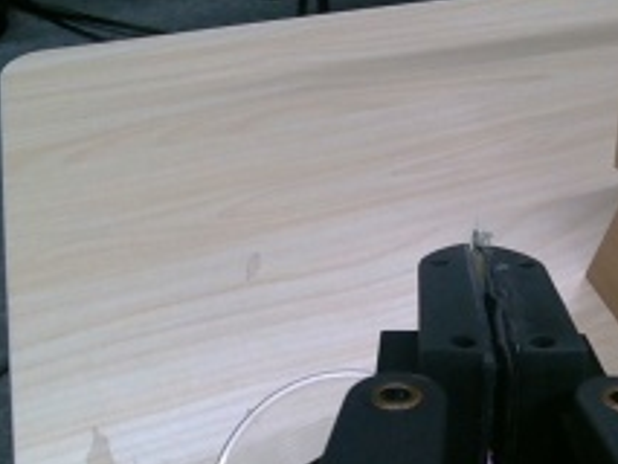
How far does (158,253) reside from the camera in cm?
33.9

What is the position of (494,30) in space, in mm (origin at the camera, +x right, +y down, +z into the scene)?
(142, -155, 474)

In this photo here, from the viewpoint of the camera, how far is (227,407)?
0.28m

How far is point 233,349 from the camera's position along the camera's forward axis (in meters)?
0.30

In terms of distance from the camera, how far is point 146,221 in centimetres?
35.4

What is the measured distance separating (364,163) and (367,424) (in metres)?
0.32

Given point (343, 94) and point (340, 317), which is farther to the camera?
point (343, 94)

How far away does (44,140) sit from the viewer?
402 millimetres

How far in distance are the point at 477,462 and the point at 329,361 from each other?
213 mm

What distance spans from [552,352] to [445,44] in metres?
0.42

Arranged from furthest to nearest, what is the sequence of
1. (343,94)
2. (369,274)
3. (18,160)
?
1. (343,94)
2. (18,160)
3. (369,274)

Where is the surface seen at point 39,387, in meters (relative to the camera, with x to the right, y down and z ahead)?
(-0.114, 0.068, 0.292)

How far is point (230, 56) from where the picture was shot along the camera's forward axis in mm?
455

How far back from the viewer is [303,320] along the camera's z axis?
0.31 meters

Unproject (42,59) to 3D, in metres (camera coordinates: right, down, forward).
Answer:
(-0.171, -0.112, 0.457)

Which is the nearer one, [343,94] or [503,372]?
[503,372]

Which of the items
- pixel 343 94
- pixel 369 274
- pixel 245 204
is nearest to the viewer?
pixel 369 274

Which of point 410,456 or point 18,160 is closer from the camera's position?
point 410,456

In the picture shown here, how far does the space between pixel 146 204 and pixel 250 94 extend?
0.11 meters

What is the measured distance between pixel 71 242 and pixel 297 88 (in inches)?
6.76

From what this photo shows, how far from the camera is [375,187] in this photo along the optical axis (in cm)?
36.5

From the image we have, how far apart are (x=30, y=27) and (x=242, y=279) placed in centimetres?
158.4

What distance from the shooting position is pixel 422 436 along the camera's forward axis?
0.211 ft
